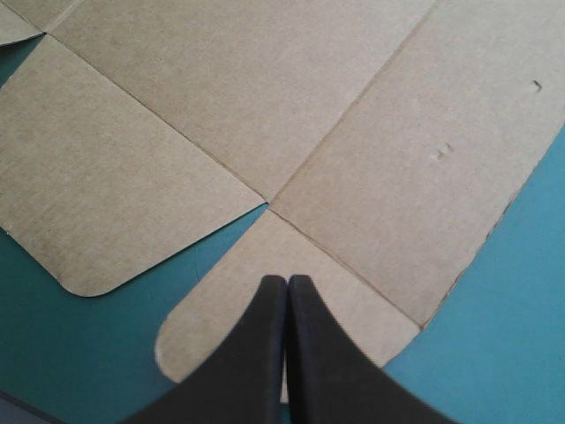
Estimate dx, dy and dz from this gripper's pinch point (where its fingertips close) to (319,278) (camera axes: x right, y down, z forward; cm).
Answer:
(1.8, 1.2, 9.8)

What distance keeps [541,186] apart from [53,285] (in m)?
0.261

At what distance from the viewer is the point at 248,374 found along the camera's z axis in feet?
0.238

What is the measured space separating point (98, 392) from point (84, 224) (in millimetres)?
82

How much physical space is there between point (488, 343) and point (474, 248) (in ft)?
0.151

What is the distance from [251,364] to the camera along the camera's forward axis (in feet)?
0.250

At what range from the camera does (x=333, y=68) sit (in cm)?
26.4

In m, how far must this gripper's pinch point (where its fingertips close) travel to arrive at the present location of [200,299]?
0.104

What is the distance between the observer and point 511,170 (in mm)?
240

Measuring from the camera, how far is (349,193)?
0.772 ft

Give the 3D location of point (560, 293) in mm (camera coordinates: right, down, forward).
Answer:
(139, 51, 220)

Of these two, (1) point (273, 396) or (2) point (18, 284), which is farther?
(2) point (18, 284)

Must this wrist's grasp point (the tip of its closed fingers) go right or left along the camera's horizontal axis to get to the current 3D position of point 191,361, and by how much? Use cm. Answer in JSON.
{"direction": "left", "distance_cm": 4.4}

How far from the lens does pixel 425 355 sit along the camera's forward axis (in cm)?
20.8

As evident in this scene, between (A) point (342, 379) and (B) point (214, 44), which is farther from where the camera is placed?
(B) point (214, 44)

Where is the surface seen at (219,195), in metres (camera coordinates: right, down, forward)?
(-0.033, 0.002, 0.233)

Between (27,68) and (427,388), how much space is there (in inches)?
11.02

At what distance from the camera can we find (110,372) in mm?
201

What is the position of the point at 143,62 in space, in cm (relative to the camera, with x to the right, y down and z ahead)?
(-8.4, -7.8, 26.5)

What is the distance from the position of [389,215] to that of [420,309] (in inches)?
1.93

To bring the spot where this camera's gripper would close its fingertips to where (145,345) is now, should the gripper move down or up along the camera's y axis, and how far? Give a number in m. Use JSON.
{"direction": "down", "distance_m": 0.040}

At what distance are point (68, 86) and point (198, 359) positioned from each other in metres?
0.172

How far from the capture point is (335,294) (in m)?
0.215

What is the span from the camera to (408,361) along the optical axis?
20.8cm

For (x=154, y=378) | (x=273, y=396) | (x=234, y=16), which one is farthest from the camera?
(x=234, y=16)

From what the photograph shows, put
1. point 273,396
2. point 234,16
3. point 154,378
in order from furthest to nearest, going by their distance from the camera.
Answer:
1. point 234,16
2. point 154,378
3. point 273,396
